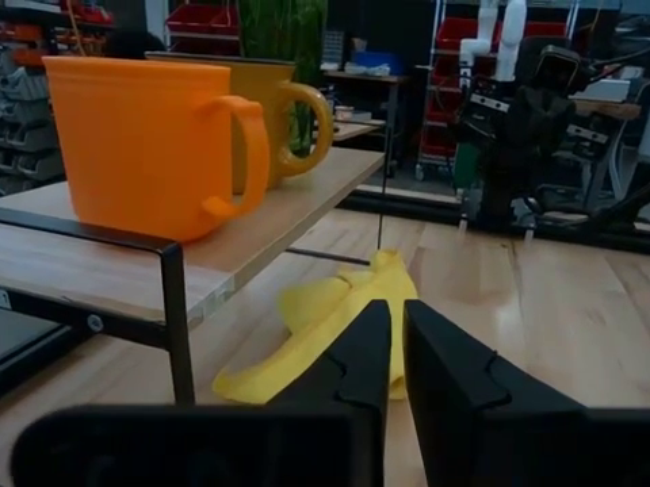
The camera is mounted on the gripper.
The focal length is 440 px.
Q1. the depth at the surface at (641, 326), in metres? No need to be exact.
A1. About 0.45 m from the camera.

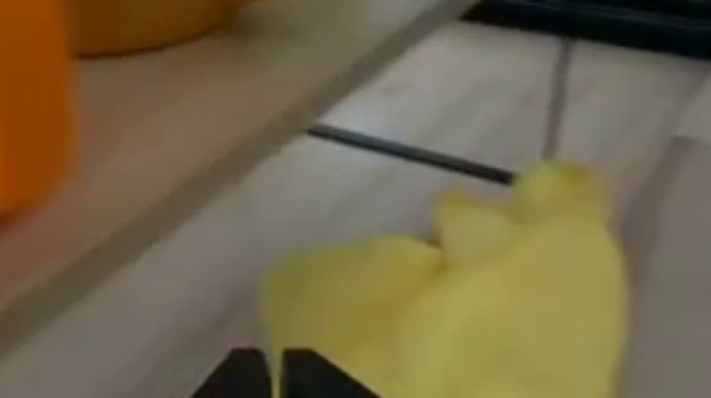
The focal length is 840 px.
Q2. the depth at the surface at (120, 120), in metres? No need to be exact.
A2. About 0.21 m from the camera.

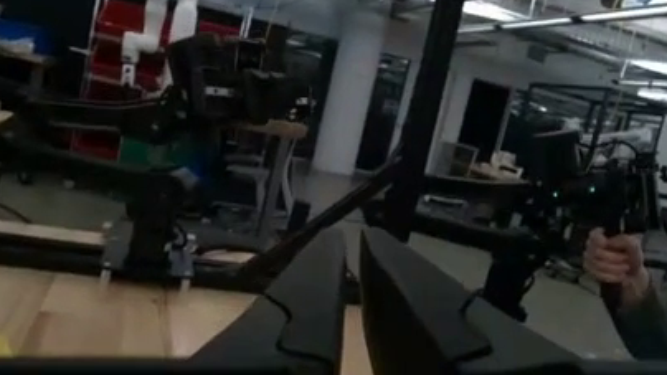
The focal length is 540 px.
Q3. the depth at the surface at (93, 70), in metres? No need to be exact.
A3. About 3.60 m from the camera.

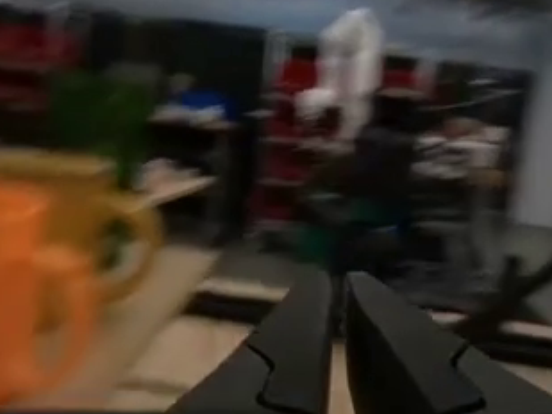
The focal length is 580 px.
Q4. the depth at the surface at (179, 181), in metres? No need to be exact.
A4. About 2.45 m from the camera.

